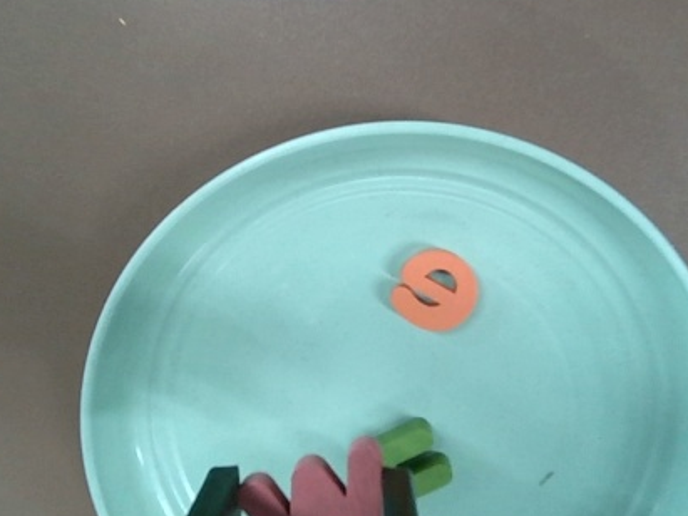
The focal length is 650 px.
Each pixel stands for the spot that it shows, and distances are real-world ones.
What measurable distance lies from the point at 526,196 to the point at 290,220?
7.2cm

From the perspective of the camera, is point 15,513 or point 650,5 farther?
point 15,513

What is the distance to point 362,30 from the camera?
0.199m

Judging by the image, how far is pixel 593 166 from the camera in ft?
0.665

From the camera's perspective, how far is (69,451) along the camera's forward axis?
0.771ft

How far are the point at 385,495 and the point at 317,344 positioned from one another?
0.079 m

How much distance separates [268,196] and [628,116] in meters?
0.113

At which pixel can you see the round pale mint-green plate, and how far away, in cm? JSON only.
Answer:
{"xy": [586, 372], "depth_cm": 20.8}

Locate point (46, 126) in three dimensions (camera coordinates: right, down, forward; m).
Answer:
(-0.097, -0.043, 0.212)

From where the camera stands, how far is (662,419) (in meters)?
0.202

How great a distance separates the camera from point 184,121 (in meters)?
0.209

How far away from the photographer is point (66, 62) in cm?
20.8

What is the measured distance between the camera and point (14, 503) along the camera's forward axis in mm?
241

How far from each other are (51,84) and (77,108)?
0.011m

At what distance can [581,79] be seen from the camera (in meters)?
0.198

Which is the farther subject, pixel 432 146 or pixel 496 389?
pixel 496 389

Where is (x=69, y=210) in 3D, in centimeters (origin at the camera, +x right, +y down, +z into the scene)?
(-9.1, -1.6, 21.7)

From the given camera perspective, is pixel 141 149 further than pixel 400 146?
Yes
